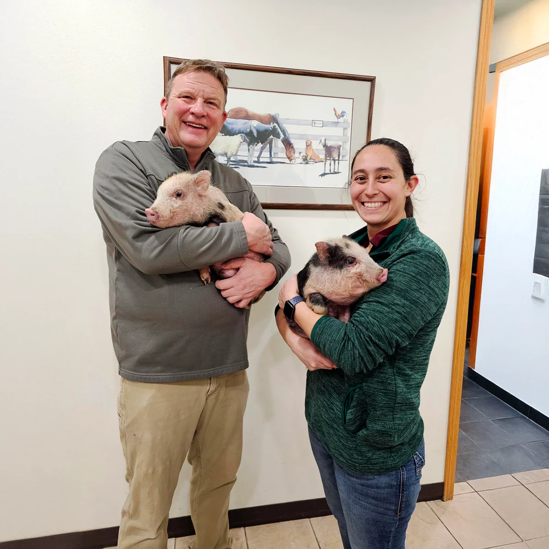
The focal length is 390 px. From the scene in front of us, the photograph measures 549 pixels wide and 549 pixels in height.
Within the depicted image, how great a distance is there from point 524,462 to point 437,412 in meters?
1.05

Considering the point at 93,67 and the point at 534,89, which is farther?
the point at 534,89

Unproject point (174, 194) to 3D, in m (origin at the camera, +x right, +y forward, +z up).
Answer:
(-0.35, 1.35, 0.28)

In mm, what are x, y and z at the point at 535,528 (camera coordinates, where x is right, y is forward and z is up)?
(1544, 2309, -1503)

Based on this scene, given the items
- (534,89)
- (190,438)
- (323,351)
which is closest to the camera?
(323,351)

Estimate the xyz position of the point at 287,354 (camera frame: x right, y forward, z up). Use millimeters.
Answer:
(74, 2287, -471)

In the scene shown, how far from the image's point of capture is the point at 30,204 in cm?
188

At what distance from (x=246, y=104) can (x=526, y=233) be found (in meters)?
2.86

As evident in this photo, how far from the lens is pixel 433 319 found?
1242 mm

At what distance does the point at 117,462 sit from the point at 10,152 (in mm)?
1682

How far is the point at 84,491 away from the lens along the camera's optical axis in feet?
7.06

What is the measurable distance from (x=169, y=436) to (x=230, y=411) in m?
0.29

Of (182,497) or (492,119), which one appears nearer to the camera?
(182,497)

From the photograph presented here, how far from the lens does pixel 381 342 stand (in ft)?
3.70

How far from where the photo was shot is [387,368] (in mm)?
1217

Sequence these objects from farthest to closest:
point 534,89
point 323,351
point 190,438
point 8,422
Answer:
point 534,89 > point 8,422 > point 190,438 > point 323,351

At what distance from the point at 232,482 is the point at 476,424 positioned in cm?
254

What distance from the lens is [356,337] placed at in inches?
45.3

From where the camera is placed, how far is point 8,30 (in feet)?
5.69

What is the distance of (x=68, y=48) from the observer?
1787 mm

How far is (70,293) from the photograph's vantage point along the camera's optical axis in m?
1.98

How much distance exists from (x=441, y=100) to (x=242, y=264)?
5.21ft

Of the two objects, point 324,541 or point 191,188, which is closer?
point 191,188
